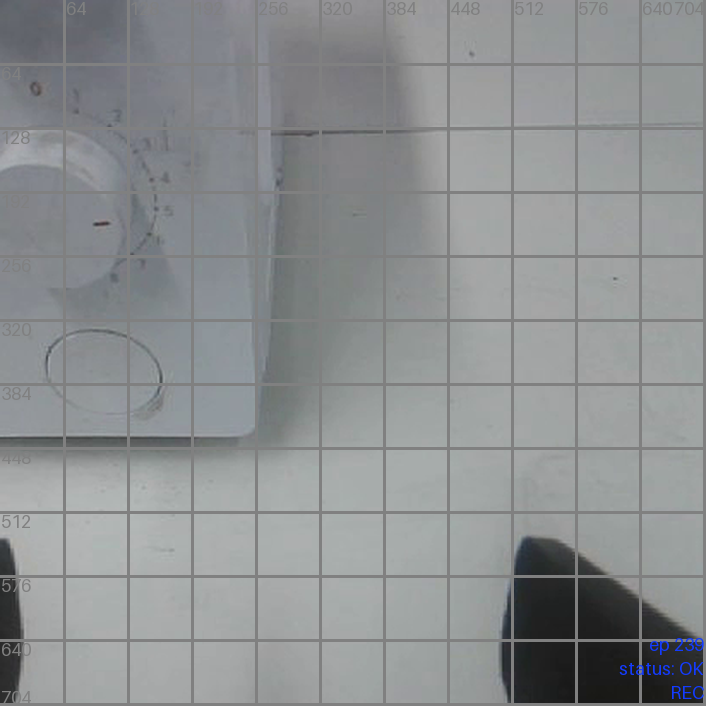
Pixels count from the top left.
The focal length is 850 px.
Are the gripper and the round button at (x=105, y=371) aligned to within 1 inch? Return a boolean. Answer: False
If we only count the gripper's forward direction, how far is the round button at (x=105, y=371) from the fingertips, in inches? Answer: Approx. 5.7 inches
